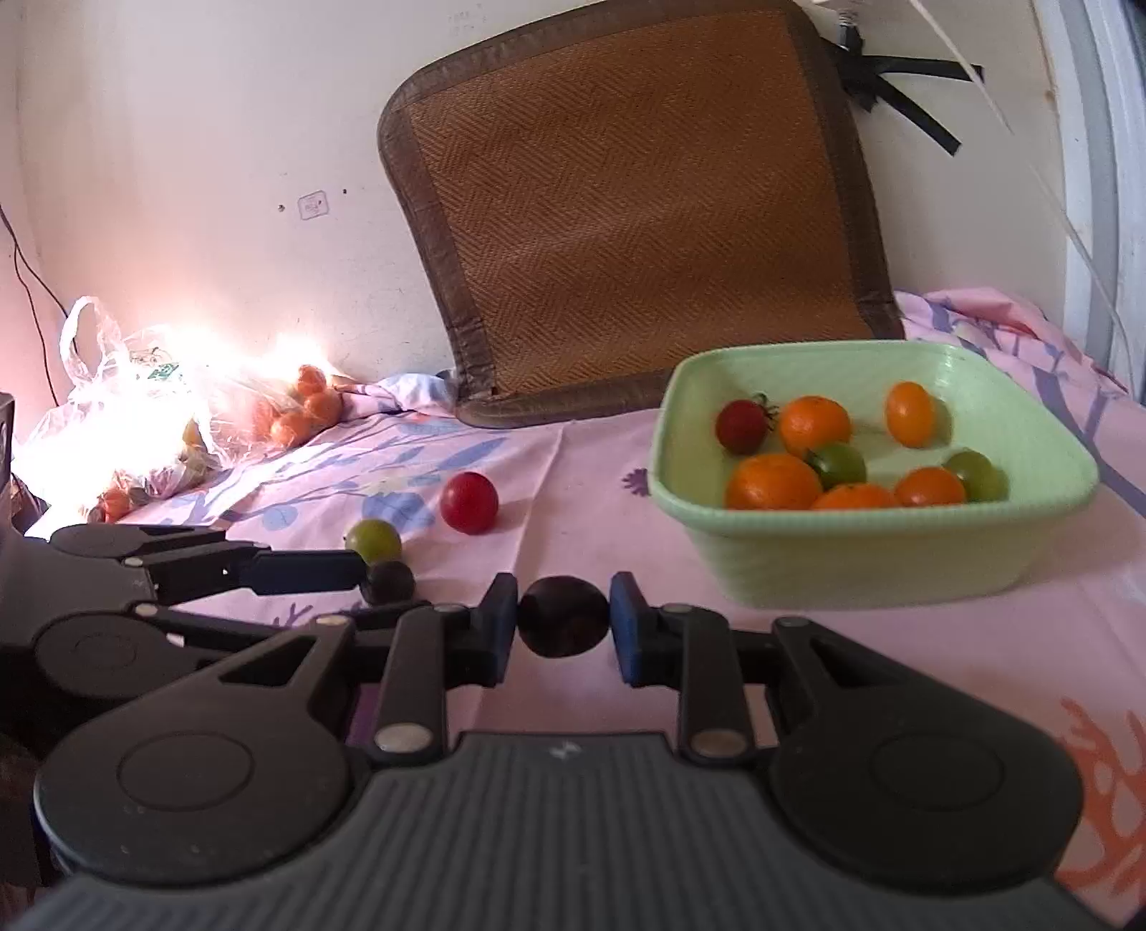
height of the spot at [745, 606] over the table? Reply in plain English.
Its height is 0.000 meters.
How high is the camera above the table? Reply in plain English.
It's 0.141 meters up.
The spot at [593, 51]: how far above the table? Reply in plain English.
Its height is 0.268 meters.
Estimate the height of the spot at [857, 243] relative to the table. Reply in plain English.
It's 0.090 meters up.
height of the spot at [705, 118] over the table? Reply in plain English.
Its height is 0.198 meters.
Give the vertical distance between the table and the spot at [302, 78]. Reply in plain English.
It's 0.339 meters up.
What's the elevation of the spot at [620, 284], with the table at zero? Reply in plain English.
Its height is 0.072 meters.
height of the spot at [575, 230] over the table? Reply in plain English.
Its height is 0.121 meters.
